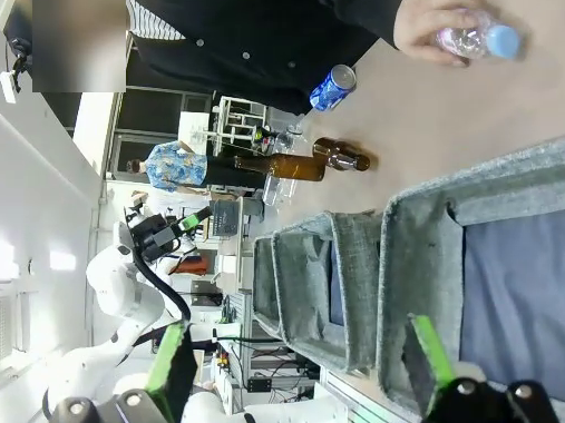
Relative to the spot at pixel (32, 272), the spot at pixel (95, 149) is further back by 199 cm.
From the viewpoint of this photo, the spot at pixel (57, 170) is 397 cm away.
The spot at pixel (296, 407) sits 99 cm from the camera.
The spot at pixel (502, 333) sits 34 cm from the camera.
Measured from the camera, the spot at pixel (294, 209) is 107 cm away.
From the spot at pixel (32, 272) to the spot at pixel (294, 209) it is 336 cm.
